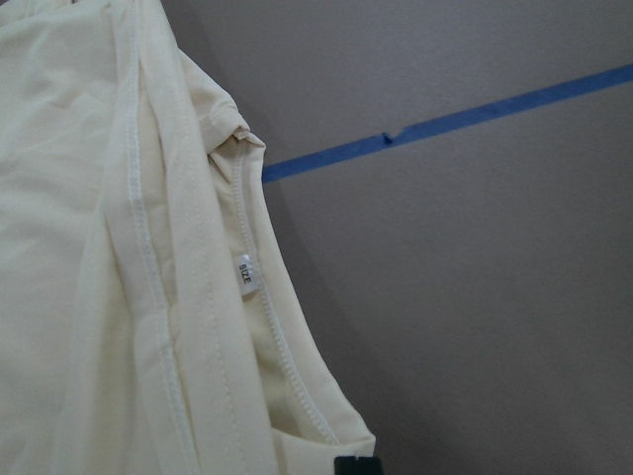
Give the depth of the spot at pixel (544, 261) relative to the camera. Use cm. Close to 21.0 cm.
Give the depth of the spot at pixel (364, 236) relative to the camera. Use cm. Close to 22.6 cm.
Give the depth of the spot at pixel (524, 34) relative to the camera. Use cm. Close to 25.8 cm.
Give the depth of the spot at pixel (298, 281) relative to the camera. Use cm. Close to 22.2 cm.
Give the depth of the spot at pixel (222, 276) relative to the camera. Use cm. Close to 19.1 cm.
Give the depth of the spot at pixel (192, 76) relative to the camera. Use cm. Close to 24.9 cm.
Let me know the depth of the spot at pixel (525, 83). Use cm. Roughly 24.6 cm from the viewpoint.
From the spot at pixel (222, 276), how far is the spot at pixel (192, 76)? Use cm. It comes to 12.2 cm.
